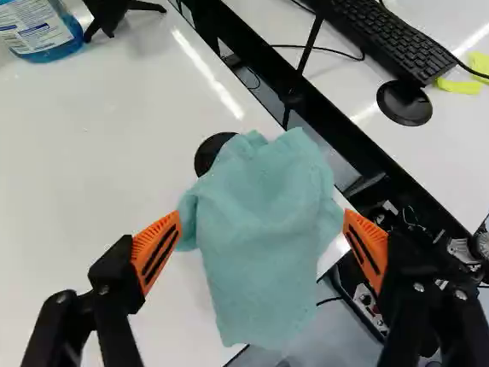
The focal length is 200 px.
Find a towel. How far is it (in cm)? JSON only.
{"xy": [263, 239], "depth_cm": 16.9}
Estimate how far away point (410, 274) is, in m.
0.106
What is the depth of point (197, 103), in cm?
31.5
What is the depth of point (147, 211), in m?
0.252
